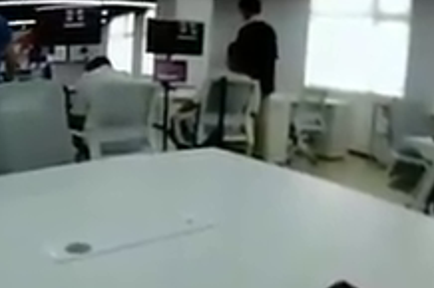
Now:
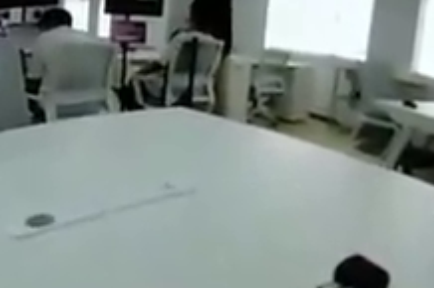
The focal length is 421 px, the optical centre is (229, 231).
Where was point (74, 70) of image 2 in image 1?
[116, 109]
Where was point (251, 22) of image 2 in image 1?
[292, 60]
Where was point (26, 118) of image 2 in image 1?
[71, 154]
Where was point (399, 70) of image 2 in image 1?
out of view
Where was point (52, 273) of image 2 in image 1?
out of view
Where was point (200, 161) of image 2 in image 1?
[223, 200]
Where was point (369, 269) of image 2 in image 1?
out of view
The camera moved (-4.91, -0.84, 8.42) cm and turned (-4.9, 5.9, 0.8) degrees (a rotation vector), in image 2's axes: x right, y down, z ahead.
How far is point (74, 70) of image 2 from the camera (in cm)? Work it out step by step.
In image 1: (116, 109)
Lens distortion: too large to triangulate
Depth ≈ 225.5 cm
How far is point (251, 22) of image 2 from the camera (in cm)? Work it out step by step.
In image 1: (292, 60)
Lens distortion: too large to triangulate
Depth ≈ 532.6 cm
